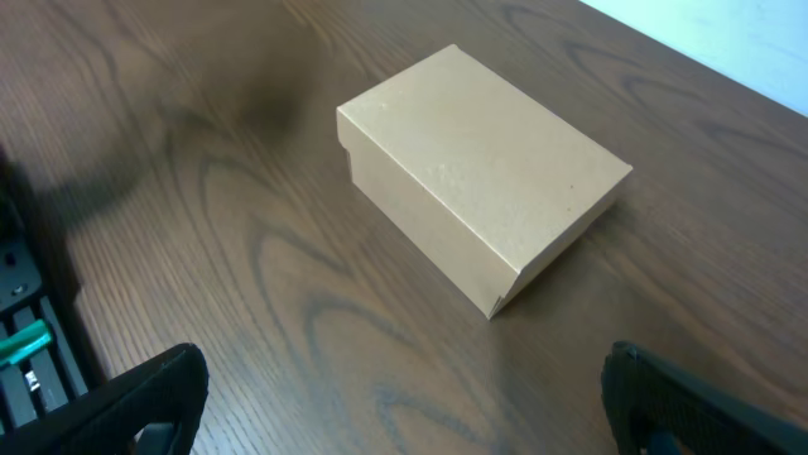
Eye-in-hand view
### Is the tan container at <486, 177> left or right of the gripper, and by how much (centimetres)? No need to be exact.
6 to the right

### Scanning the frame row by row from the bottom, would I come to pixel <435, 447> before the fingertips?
yes

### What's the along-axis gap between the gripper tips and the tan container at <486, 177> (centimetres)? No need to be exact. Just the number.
21

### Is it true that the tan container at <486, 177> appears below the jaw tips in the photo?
no

